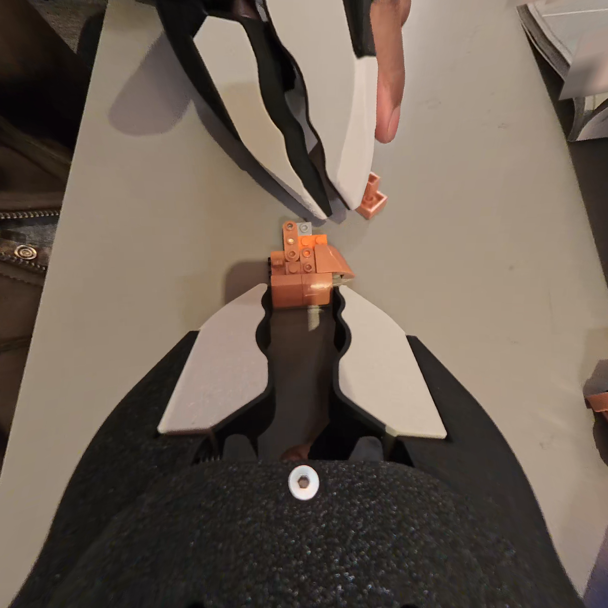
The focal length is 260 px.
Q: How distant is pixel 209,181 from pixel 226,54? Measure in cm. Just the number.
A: 6.6
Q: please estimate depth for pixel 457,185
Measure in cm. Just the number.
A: 16.3
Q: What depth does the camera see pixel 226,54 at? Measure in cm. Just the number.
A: 10.6
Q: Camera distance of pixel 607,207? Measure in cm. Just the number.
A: 16.2
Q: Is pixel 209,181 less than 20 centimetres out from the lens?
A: Yes
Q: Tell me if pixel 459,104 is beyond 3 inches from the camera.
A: Yes
